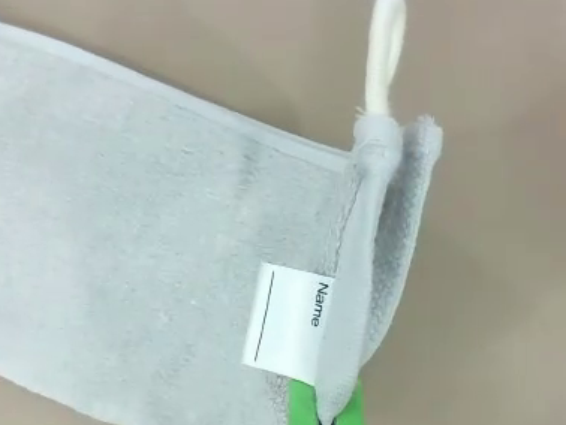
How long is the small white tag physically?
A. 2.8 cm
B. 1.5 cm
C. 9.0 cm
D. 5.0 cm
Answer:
A
